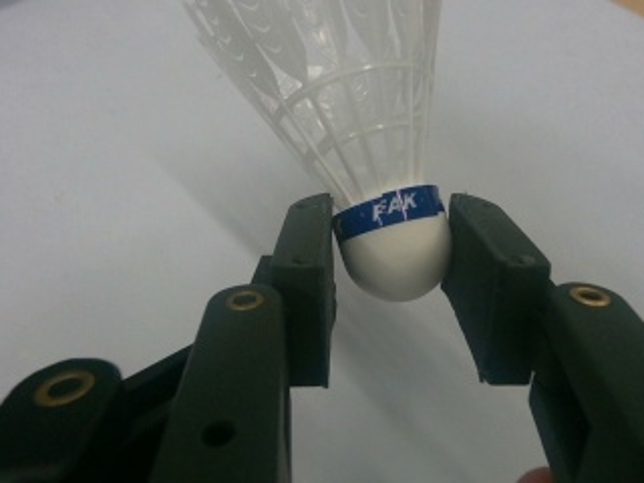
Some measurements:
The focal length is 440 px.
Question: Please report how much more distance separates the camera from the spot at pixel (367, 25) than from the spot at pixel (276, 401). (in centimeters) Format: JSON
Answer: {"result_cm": 3.7}

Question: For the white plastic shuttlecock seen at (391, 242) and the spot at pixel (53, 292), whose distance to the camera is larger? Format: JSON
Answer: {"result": "spot at pixel (53, 292)"}

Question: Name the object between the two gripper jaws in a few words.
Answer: a white shuttlecock

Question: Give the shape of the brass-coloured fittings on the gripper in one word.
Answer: round

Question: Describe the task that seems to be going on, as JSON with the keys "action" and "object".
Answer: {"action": "gripping", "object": "shuttlecock"}

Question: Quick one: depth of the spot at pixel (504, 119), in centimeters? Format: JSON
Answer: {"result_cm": 17.9}

